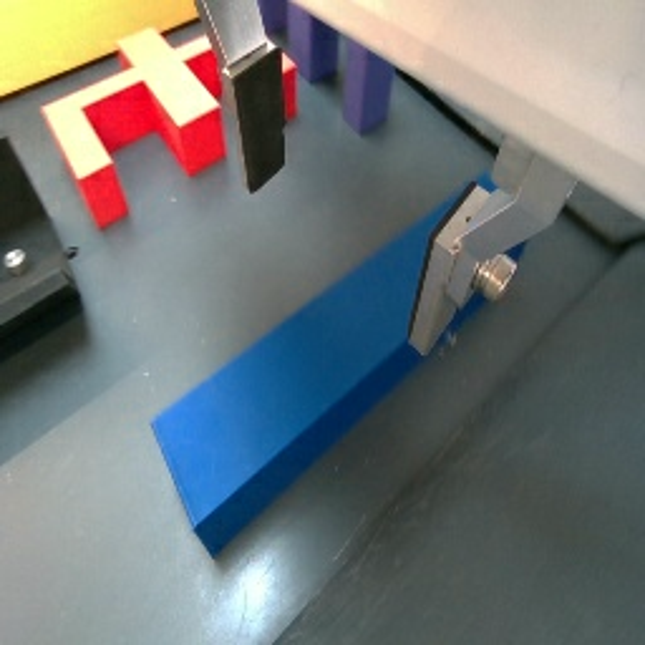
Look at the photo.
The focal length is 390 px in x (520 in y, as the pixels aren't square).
- Depth check: is the purple stepped block @ (366, 89) in front of the spot at (560, 555) from the camera's point of view? True or false?
- False.
- Is it the red notched block @ (157, 114) or the spot at (323, 585) that's farther from the camera? Reply in plain English.
- The more distant is the red notched block @ (157, 114).
- Now find how far the red notched block @ (157, 114) is from the purple stepped block @ (366, 89). Reply in plain English.
- Around 149 millimetres, point to point.
